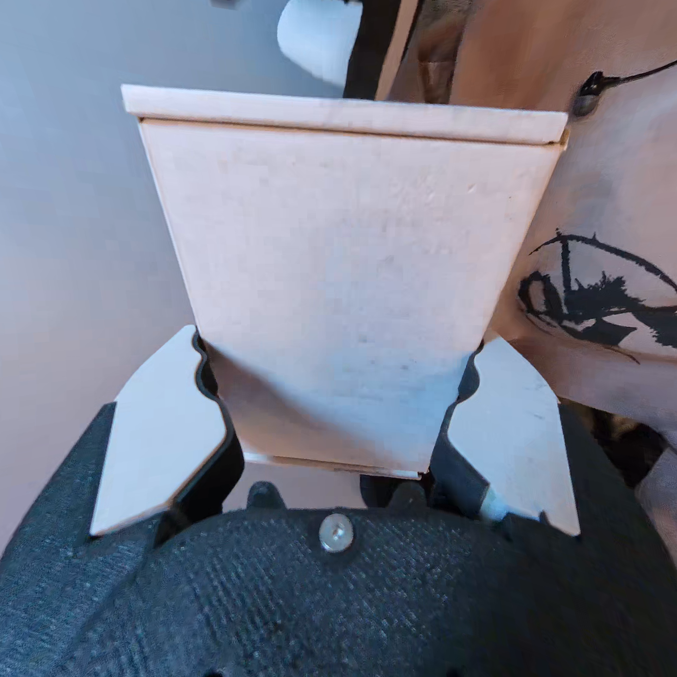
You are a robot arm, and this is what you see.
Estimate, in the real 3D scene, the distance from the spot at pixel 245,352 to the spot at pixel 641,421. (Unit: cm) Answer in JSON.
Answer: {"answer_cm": 37.7}
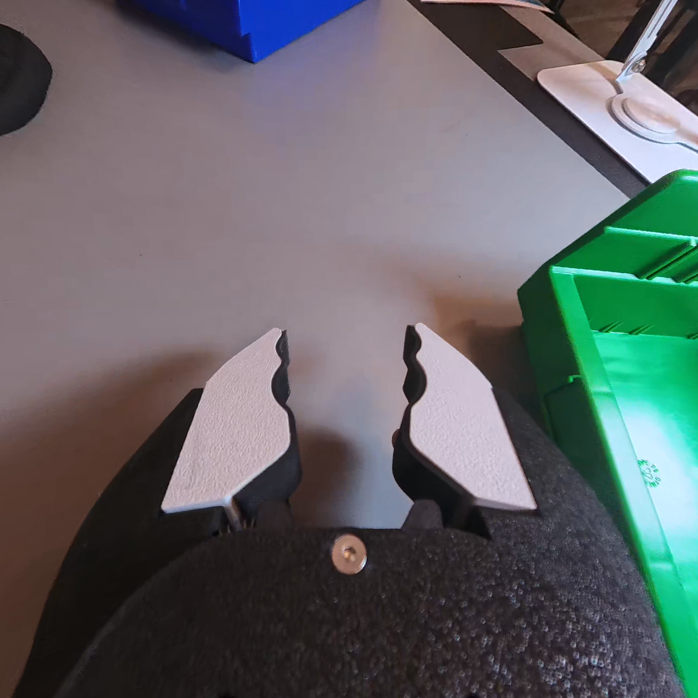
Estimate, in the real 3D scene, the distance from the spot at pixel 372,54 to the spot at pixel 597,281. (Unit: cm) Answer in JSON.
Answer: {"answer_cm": 34.5}
